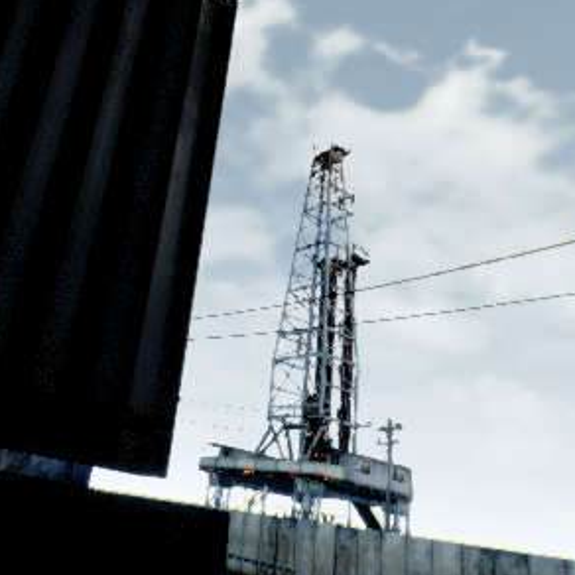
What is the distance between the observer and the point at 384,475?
155 feet

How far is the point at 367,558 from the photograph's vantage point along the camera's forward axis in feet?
94.9

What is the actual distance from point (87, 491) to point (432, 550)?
20.1 metres

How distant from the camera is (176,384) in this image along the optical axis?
313 cm

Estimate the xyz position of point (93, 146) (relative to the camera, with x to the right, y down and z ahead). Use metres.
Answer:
(-1.01, -0.73, 3.07)

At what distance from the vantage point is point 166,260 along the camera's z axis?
3212mm

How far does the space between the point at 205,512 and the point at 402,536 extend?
18.4m

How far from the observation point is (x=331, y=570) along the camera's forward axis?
3000cm

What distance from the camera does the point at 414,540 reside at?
90.8 feet

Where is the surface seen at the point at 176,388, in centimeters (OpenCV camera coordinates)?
(-57, 48, 313)

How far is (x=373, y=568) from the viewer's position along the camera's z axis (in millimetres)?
28620

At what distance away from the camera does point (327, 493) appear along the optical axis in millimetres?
44951

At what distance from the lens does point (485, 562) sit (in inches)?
1005

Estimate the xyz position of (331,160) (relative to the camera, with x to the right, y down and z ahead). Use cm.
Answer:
(368, -1209, 5907)
